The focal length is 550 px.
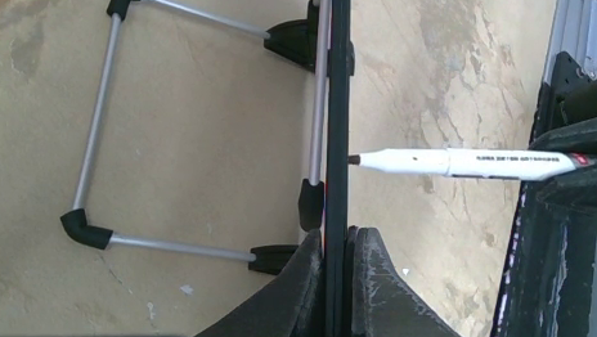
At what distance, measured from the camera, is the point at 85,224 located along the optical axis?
0.296 meters

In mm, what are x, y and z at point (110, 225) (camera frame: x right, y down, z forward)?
(-97, 30, 307)

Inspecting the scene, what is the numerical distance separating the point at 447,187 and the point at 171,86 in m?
0.238

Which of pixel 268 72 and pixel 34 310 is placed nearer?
pixel 34 310

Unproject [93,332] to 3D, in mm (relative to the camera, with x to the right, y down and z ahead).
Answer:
(-98, 79, 286)

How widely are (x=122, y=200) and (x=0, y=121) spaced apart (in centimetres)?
6.9

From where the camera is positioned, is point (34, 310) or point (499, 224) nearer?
point (34, 310)

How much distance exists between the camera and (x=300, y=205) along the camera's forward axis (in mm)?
330

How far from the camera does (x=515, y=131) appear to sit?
21.30 inches

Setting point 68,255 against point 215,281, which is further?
point 215,281

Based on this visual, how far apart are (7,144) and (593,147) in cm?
27.0

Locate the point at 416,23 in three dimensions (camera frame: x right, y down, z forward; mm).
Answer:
(112, -137, 509)

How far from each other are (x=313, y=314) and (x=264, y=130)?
0.966ft

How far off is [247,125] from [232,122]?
1.1 centimetres

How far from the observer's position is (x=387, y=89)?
458mm

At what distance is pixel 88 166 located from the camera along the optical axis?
309 millimetres

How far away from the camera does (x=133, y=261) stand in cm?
30.6

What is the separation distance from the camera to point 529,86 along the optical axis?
0.587m

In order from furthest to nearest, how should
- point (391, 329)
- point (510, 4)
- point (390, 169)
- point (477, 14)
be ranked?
point (510, 4), point (477, 14), point (390, 169), point (391, 329)

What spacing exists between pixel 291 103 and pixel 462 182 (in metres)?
0.175

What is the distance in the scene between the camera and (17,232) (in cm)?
28.3

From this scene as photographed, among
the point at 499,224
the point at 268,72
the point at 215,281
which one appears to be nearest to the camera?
the point at 215,281

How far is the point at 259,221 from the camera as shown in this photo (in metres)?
0.353
